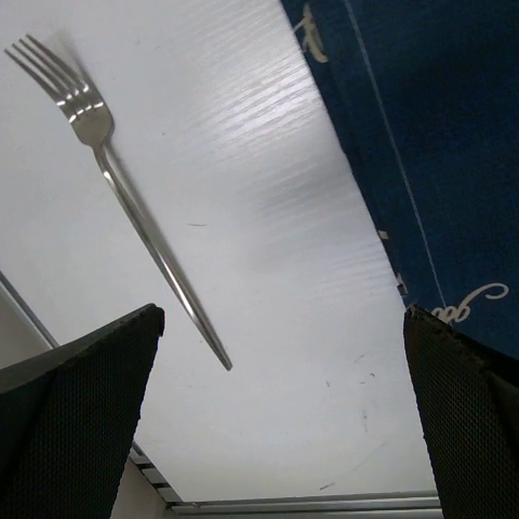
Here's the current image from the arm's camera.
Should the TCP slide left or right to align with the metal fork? Left
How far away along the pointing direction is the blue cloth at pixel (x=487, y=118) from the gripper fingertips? 3.3 in
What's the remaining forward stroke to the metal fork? 5.2 in
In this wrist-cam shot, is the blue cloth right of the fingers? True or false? True
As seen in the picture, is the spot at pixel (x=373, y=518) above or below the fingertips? Below
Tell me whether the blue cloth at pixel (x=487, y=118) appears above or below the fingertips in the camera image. Above
